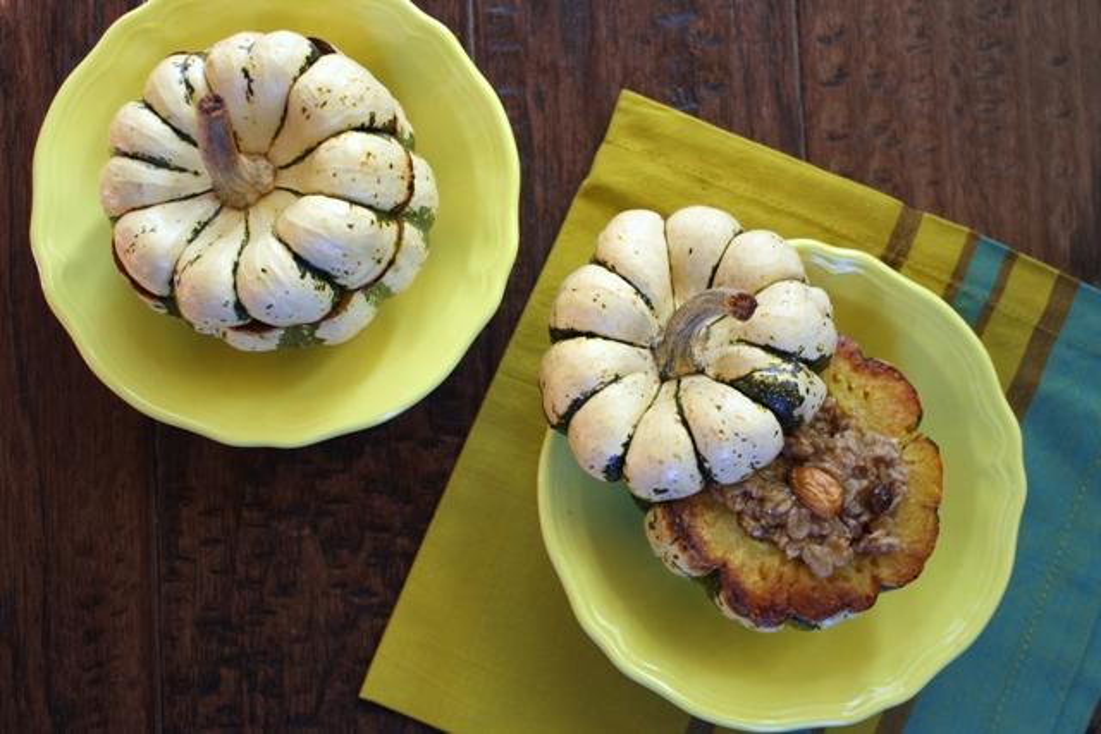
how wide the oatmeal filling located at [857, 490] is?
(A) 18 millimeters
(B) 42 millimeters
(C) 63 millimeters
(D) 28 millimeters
C
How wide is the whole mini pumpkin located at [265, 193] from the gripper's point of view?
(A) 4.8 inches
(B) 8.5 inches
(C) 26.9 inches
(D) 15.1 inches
A
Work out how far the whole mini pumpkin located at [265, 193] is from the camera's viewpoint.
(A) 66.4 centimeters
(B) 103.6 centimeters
A
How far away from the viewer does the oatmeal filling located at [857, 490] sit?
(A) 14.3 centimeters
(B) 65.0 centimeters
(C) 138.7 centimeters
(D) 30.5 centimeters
B
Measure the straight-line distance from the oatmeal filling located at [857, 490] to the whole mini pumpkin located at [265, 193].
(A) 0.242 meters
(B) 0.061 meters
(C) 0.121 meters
A
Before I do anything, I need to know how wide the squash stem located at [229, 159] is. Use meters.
0.020 meters
